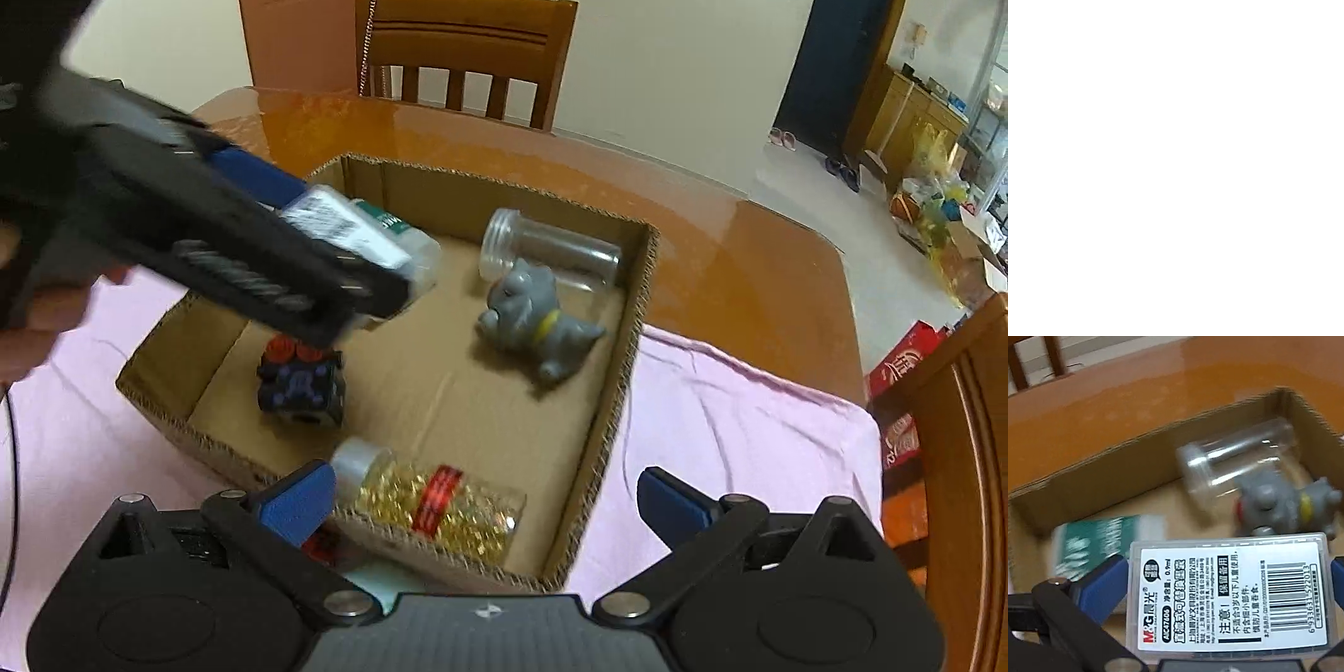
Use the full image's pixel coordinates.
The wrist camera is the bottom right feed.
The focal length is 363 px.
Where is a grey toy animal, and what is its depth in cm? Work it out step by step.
Position in the image: (1282, 508)
Edges: (1237, 501), (1339, 504)
Size in the image = sqrt((1339 - 1237)**2 + (504 - 501)**2) = 102 px
True size ~ 7.1 cm
Distance = focal length * true size / size in the image = 363 * 7.1 / 102 = 25.3 cm
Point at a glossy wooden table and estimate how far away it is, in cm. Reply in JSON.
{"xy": [1064, 401], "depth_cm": 40.9}
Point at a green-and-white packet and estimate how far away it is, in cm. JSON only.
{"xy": [1098, 537], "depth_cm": 22.7}
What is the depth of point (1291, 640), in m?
0.121
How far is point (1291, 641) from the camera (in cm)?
12.0
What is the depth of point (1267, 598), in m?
0.127
